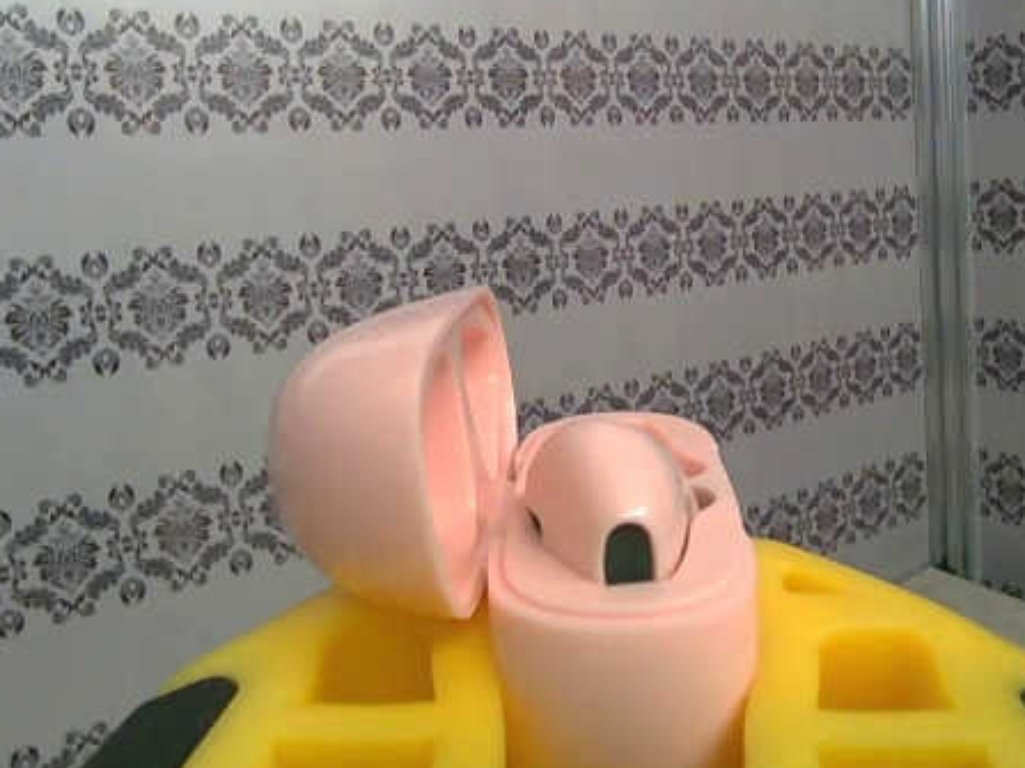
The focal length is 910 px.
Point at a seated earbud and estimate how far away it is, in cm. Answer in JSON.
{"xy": [606, 496], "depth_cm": 6.7}
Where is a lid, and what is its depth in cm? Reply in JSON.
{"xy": [393, 443], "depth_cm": 6.3}
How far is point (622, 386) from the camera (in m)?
0.708
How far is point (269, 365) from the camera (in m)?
0.559
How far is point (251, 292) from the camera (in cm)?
55.2
